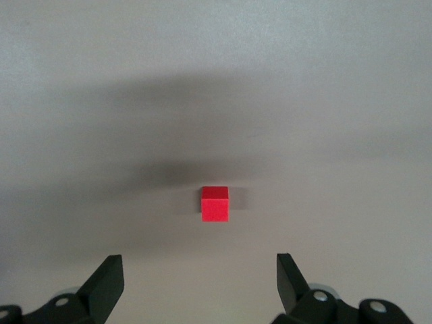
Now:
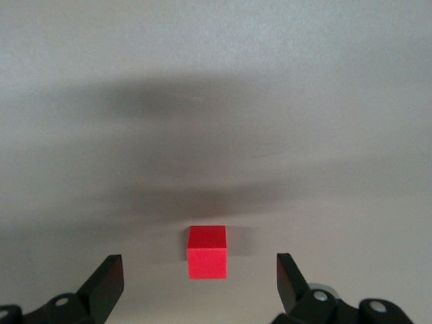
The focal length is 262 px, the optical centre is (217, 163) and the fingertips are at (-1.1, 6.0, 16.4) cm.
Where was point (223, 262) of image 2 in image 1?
[226, 209]
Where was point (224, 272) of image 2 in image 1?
[227, 216]
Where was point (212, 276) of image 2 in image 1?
[218, 219]
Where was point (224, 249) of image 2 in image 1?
[226, 199]
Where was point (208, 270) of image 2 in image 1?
[215, 215]
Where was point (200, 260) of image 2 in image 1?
[209, 208]
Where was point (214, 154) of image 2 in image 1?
[219, 135]
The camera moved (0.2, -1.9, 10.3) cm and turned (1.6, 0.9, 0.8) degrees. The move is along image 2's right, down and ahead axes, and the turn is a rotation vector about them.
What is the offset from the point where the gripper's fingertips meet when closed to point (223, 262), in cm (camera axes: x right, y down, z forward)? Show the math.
Same point in image 1: (226, 209)
Lens distortion: small
With the camera's turn undone = (226, 209) rotated by (-1.6, -0.9, -0.8) degrees = (223, 216)
Shift in y = 216 − 262 = -46 px
Pixels from centre = 216 − 163 = 53 px
Depth = (focal length × move down − pixels from centre × move ahead) / shift = (262 × (-1.9) − 53 × 10.3) / (-46) = (-497.8 − 545.9) / (-46) = -1043.7 / (-46) = 22.7 cm
Right of the camera ≈ 0.5 cm
Down from the camera ≈ 8.7 cm
From the fingertips = (right, down, depth) − fingertips = (0.5, 8.7, 22.7) − (-1.1, 6.0, 16.4) = (1.6, 2.7, 6.3) cm
If I closed now, would that point be between the fingertips? no
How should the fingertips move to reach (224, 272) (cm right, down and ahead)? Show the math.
Same point in image 1: (227, 216)
Lens distortion: small
With the camera's turn undone = (227, 216) rotated by (-1.6, -0.9, -0.8) degrees = (224, 224)
Shift in y = 224 − 272 = -48 px
Pixels from centre = 224 − 163 = 61 px
Depth = (focal length × move down − pixels from centre × move ahead) / shift = (262 × (-1.9) − 61 × 10.3) / (-48) = (-497.8 − 628.3) / (-48) = -1126.1 / (-48) = 23.5 cm
Right of the camera = (x − centre x) × depth / focal length = (224 − 217) × 23.5 / 262 = 0.6 cm
Down from the camera = (y − centre y) × depth / focal length = (272 − 163) × 23.5 / 262 = 9.8 cm
From the fingertips = (right, down, depth) − fingertips = (0.6, 9.8, 23.5) − (-1.1, 6.0, 16.4) = (1.7, 3.8, 7.1) cm
If I closed now, would that point be between the fingertips? no
